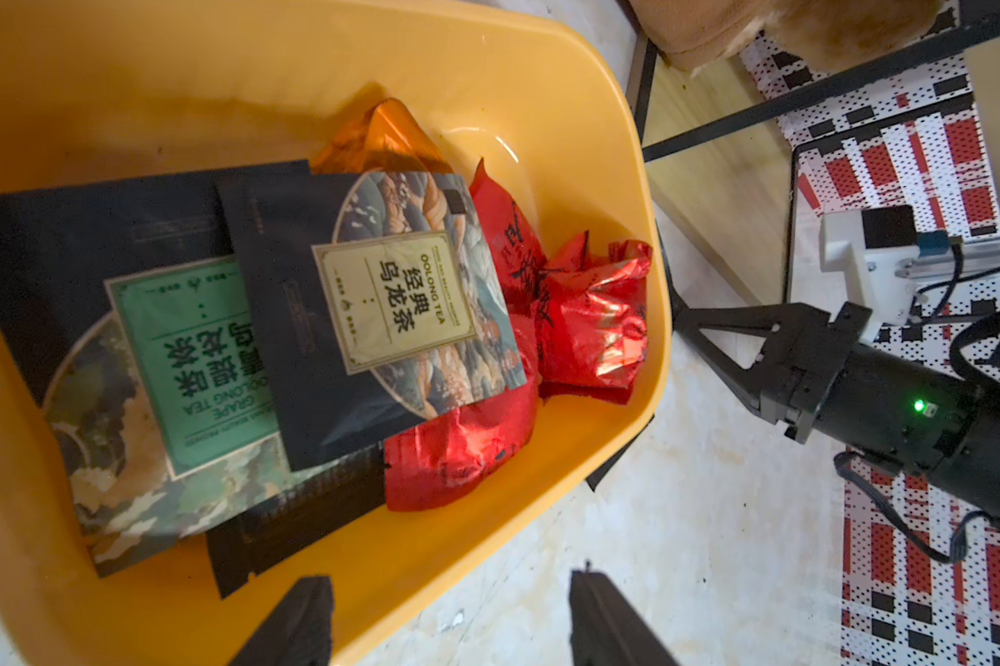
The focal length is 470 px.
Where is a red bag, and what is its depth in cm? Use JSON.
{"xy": [592, 290], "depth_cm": 20.1}
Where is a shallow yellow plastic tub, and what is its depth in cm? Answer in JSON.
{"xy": [64, 62], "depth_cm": 11.6}
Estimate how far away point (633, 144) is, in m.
0.21
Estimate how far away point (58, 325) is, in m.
0.11
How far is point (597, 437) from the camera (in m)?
0.20
